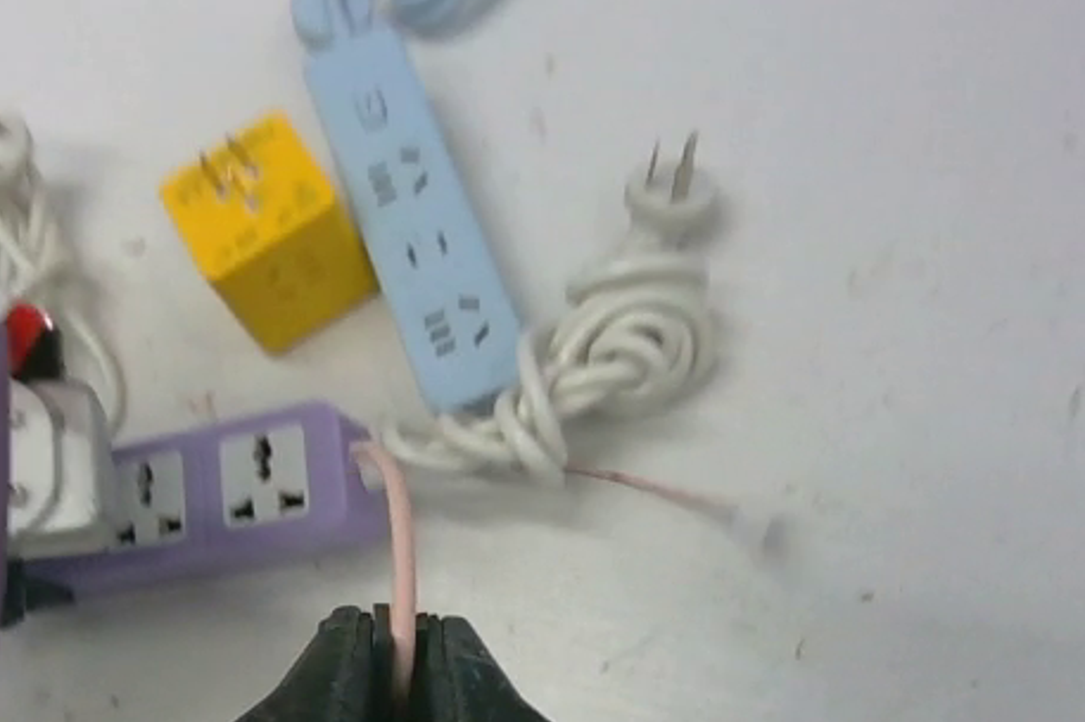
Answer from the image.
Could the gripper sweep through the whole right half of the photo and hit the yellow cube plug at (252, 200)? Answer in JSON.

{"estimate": "no"}

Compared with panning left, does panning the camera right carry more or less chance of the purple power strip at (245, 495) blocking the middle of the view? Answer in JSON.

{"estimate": "less"}

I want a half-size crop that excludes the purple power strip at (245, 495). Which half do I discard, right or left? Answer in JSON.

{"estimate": "left"}

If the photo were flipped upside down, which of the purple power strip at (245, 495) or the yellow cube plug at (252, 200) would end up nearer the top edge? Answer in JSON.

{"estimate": "the purple power strip"}

